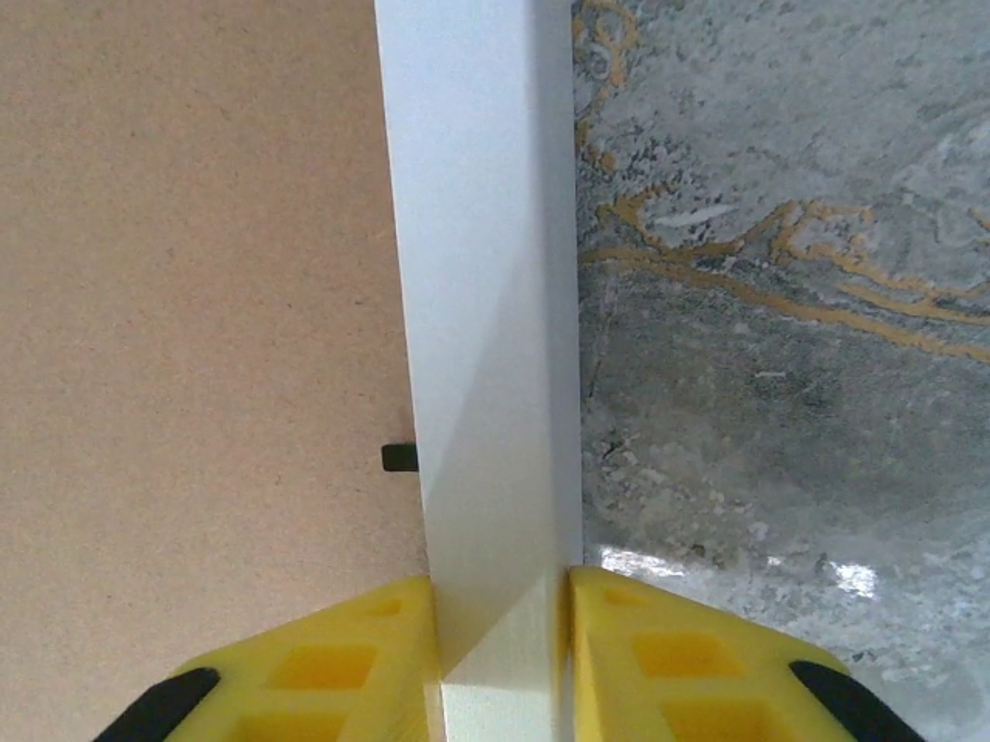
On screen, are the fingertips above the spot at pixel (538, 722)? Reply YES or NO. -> YES
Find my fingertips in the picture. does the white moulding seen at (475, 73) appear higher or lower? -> higher
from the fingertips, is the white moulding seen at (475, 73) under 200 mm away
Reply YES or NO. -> YES
